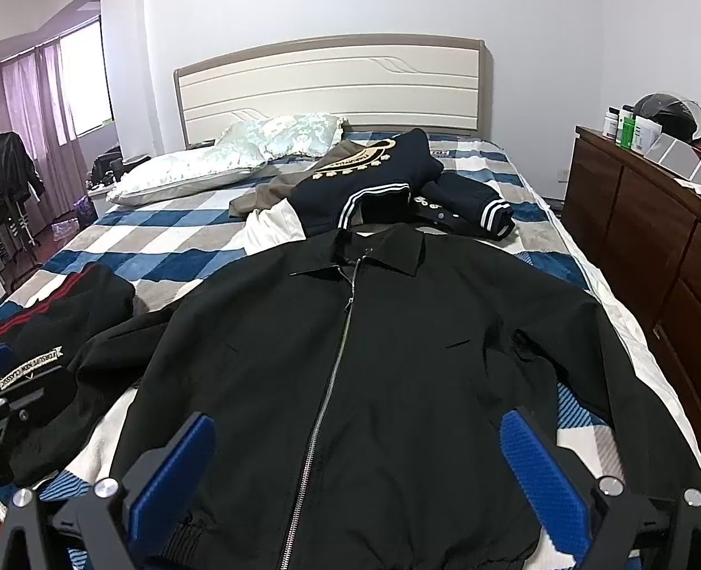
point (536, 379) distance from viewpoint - 15 in
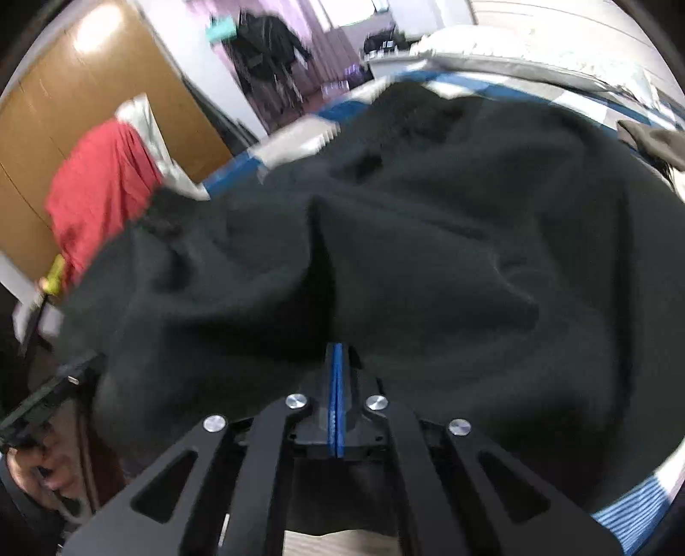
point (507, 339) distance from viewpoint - 4 in
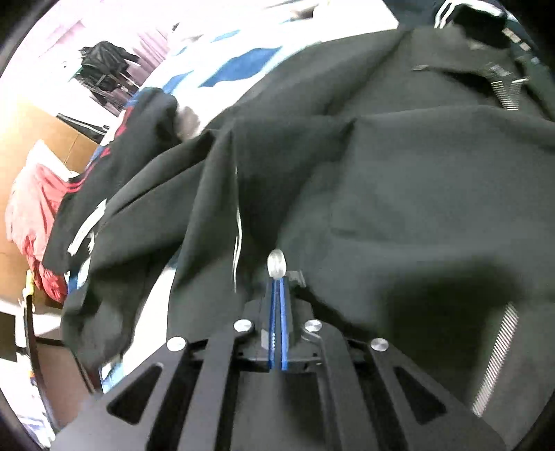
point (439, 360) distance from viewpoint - 3 in
